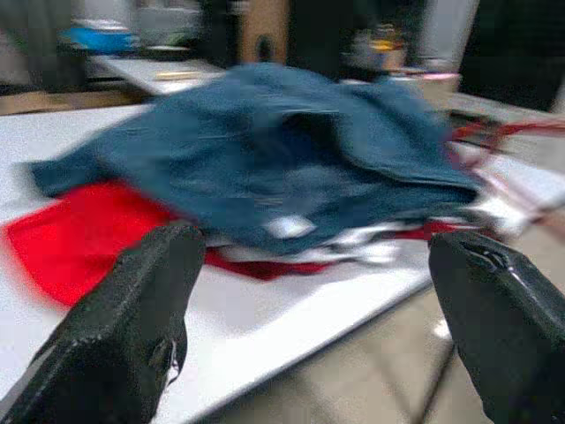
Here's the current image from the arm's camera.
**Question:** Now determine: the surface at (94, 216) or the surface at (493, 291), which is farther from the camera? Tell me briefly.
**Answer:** Looks like the surface at (94, 216).

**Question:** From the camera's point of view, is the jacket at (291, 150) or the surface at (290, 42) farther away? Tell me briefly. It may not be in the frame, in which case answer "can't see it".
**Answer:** Probably the surface at (290, 42).

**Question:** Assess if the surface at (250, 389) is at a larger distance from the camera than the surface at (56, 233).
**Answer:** No.

